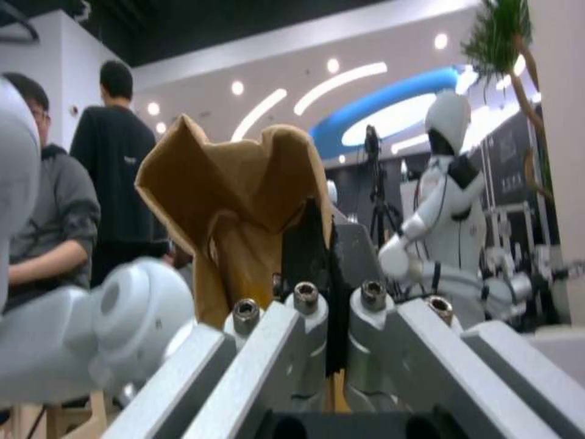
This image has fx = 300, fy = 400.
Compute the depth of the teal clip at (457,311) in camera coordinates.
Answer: no teal clip in this image
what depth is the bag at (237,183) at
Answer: 0.15 m
